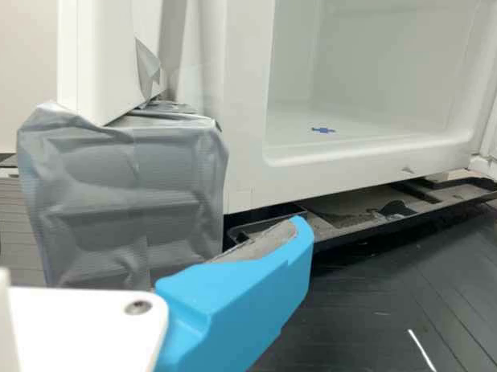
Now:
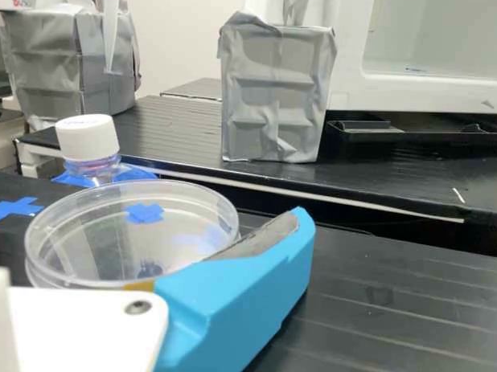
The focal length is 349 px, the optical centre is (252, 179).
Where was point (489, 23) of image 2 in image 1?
[384, 68]
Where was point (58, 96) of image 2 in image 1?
out of view
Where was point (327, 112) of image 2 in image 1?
[226, 217]
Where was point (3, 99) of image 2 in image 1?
out of view
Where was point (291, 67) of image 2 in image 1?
[158, 185]
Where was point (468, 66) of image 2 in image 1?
[368, 113]
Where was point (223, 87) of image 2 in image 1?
[35, 231]
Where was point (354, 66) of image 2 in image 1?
[254, 154]
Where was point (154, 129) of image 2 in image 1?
out of view
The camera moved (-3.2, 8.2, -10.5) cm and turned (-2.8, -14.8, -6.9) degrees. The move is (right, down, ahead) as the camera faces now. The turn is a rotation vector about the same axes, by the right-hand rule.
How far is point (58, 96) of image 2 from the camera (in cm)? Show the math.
In image 1: out of view, so can't triangulate
Depth ≈ 38.9 cm
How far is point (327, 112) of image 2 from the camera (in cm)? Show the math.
In image 1: (226, 217)
Lens distortion: small
Without the rotation = (226, 217) rotated by (2.8, 14.8, 6.9) degrees = (313, 202)
Shift in y = 202 - 112 = 90 px
Pixels from centre = 202 - 179 = 23 px
Depth = (focal length × move down - pixels from centre × move ahead) / shift = (349 × 8.2 - 23 × (-10.5)) / 90 = (2861.8 - (-241.5)) / 90 = 3103.3 / 90 = 34.5 cm
